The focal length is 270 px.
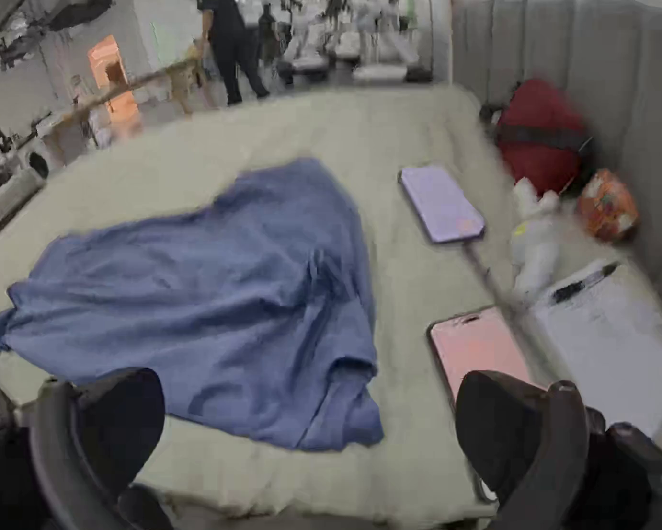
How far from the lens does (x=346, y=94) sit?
2.739 feet

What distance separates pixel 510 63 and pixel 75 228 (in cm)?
110.5

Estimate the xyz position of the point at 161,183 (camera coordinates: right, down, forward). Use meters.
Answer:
(-0.375, -0.177, 0.507)

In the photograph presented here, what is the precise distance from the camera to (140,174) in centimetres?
58.0

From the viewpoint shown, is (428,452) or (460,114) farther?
(460,114)

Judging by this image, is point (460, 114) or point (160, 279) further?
point (460, 114)

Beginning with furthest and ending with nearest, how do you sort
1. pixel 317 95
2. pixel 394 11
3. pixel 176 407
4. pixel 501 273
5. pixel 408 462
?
pixel 394 11, pixel 317 95, pixel 501 273, pixel 176 407, pixel 408 462

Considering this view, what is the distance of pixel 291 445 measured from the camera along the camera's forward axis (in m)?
0.179

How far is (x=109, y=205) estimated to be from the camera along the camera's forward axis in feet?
1.579

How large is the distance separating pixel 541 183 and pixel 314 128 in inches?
19.68

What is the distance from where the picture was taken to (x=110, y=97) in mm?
1332

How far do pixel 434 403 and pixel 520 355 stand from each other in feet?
0.292

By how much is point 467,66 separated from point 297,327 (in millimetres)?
938

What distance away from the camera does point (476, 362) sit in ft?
0.658

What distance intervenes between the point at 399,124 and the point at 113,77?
834.6 cm

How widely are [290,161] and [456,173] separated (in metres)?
0.299

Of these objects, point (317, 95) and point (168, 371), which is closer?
point (168, 371)

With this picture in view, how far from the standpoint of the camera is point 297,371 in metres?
0.218

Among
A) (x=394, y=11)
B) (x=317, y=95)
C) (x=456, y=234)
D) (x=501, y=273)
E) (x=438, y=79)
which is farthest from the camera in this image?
(x=438, y=79)

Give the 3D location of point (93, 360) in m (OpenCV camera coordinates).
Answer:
(-0.265, 0.115, 0.217)

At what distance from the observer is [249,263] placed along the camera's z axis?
0.290m

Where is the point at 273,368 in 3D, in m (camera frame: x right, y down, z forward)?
(-0.049, 0.090, 0.223)

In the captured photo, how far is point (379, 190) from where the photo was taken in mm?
388
